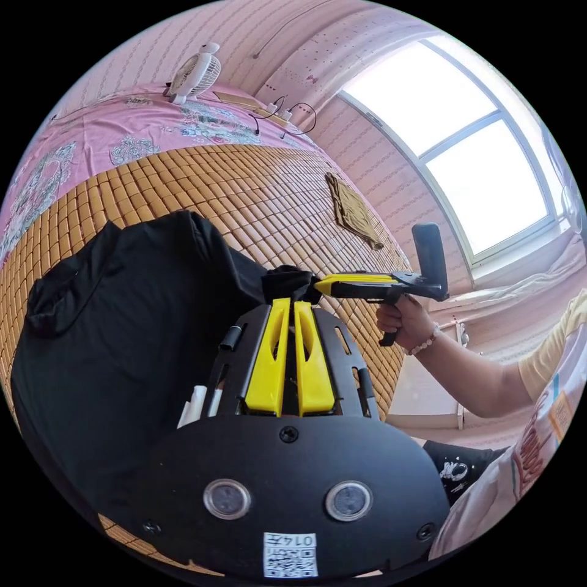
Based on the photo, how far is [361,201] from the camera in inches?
27.73

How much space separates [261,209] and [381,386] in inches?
20.12

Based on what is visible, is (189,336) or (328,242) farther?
(328,242)

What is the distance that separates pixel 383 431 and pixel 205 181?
1.388 feet

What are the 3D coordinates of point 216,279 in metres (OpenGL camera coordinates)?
(-0.115, 0.028, -0.227)

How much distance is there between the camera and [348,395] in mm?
62

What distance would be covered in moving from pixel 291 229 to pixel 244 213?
0.366ft

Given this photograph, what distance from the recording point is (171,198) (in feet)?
0.725

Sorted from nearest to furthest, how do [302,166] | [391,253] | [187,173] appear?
1. [187,173]
2. [302,166]
3. [391,253]

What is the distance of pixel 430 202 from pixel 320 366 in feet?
5.063

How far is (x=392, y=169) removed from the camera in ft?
3.122

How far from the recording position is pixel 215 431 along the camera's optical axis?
43 mm

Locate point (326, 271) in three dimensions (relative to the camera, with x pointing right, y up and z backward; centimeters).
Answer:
(6.8, 6.6, -39.1)

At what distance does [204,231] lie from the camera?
220 mm

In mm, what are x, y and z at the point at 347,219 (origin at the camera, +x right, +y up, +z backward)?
(169, 269, -533)

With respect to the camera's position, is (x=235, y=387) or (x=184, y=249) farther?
(x=184, y=249)

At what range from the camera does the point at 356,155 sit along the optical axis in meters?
1.003

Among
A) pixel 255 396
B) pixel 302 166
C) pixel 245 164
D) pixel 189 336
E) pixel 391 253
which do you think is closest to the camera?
pixel 255 396

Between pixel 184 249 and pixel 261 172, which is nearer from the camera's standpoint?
pixel 184 249

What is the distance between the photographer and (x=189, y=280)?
8.15 inches

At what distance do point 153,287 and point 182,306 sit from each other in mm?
48

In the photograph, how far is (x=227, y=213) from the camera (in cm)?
28.2

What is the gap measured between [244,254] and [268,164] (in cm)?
34.3
